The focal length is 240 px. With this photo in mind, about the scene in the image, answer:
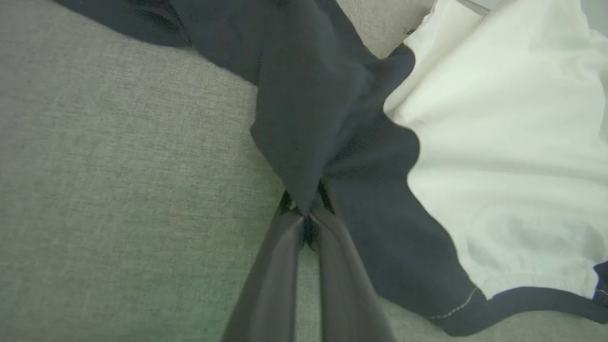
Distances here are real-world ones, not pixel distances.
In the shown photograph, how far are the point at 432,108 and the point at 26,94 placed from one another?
24.1 cm

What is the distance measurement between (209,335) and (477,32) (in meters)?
0.27

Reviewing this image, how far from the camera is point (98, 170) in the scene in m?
0.12

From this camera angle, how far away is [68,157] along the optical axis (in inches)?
4.49

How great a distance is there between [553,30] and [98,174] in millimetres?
359

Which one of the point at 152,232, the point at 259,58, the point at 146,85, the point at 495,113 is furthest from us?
the point at 495,113

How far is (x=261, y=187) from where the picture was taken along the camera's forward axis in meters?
0.13

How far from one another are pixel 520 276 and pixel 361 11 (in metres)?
0.23

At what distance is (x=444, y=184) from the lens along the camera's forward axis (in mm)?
159

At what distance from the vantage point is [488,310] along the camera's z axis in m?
0.15

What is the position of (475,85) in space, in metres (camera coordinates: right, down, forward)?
(0.128, -0.064, 0.181)

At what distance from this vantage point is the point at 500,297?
0.15 metres

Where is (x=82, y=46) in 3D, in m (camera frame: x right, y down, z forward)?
(-0.132, -0.074, 0.134)

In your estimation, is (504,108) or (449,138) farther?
(504,108)

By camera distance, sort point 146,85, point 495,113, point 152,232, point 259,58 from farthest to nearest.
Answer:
point 495,113
point 259,58
point 146,85
point 152,232

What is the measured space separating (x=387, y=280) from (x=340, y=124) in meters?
0.09

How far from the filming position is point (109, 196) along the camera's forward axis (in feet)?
0.37

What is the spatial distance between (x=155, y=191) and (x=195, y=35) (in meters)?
0.10

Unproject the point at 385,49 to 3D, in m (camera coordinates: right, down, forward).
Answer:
(0.066, -0.100, 0.198)

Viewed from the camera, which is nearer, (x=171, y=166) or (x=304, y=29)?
(x=171, y=166)

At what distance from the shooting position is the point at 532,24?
7.92 inches

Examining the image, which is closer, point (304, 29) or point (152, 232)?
point (152, 232)

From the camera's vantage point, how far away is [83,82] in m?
0.13
